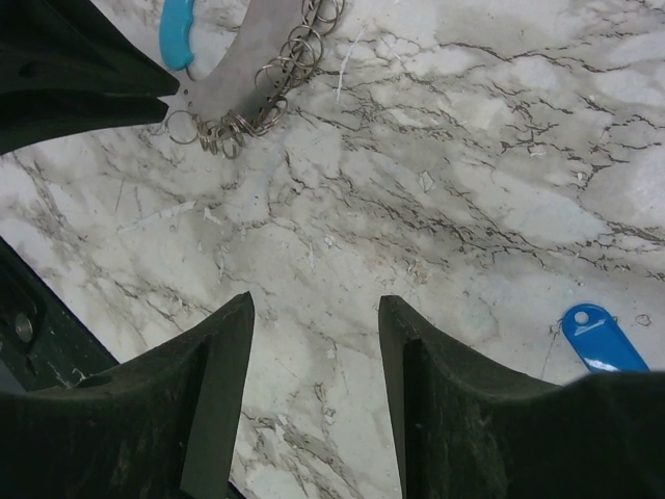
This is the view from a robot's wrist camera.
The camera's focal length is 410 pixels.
gripper has to go left to reach the smooth light-blue strap located at (177,23)?
=> Yes
What is the projected distance from the fingertips to the smooth light-blue strap located at (177,23) along the approach direction?
=> Around 8.8 inches
